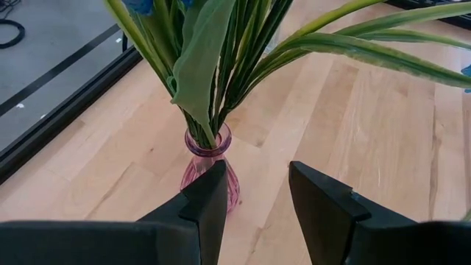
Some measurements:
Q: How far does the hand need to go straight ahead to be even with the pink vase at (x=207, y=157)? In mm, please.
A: approximately 55 mm
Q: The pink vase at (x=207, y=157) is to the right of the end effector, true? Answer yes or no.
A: no
